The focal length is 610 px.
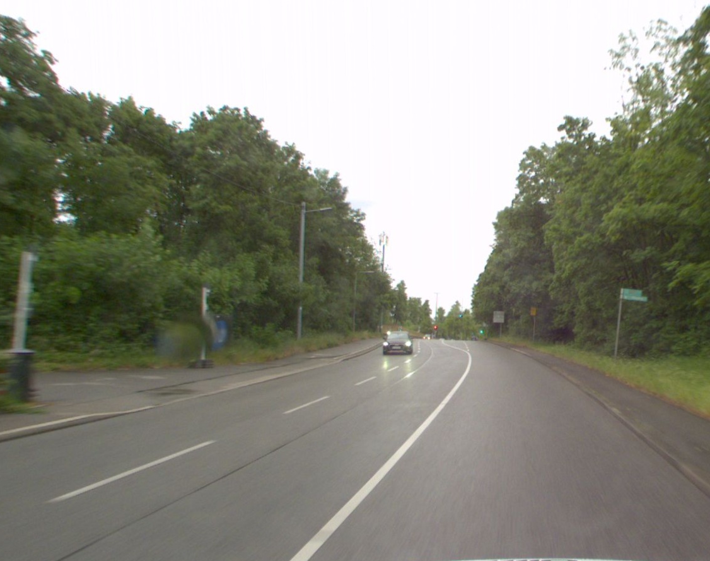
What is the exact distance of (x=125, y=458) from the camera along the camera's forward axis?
8333mm

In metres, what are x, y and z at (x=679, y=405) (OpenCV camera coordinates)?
(6.00, 2.27, 10.17)

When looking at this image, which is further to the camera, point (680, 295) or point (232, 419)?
point (680, 295)

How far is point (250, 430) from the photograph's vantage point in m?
10.2

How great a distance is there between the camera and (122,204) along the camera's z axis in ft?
99.1

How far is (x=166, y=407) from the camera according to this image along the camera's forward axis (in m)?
14.3

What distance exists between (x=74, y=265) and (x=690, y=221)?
814 inches

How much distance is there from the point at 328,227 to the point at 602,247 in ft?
87.0

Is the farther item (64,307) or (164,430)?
(64,307)

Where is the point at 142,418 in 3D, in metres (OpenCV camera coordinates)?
(-3.66, 2.53, 12.50)

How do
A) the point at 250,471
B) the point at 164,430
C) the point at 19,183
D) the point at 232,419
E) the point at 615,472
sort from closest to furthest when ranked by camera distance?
1. the point at 615,472
2. the point at 250,471
3. the point at 164,430
4. the point at 232,419
5. the point at 19,183

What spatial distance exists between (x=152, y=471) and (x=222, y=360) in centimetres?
2006

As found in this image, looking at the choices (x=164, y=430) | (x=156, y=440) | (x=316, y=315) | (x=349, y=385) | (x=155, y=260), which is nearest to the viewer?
(x=156, y=440)

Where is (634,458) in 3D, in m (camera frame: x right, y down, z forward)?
(3.30, 2.08, 6.59)

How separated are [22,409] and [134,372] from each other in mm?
10002

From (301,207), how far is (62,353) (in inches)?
944

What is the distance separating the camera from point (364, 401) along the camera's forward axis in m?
13.7

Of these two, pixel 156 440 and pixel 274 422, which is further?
pixel 274 422

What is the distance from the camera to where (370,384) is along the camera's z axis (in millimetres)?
17862

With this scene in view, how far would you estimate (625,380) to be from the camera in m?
15.4

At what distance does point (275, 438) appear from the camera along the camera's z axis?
9373 millimetres

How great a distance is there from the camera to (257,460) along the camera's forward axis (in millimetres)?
7691

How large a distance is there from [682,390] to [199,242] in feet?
92.0
